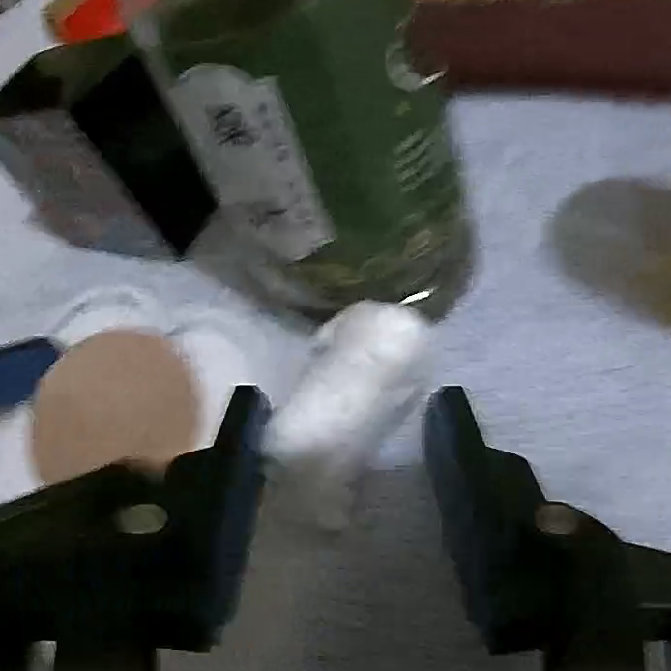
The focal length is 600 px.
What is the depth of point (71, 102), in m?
0.146
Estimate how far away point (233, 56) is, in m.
0.091
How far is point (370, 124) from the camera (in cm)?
10.3
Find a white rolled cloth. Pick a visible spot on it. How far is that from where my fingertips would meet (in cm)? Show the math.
Where the fingertips would meet: pixel (349, 418), depth ~ 12.9 cm
White rolled cloth: pixel (349, 395), depth ~ 11.0 cm
Ahead = object depth - fingertip depth = 11.0 - 12.9 = -1.9 cm
Right of the fingertips ~ 0.0 cm
Down from the fingertips ~ -1.0 cm
Distance = sqrt(ahead**2 + right**2 + down**2) = sqrt((-1.9)**2 + 0.0**2 + (-1.0)**2) = 2.1 cm
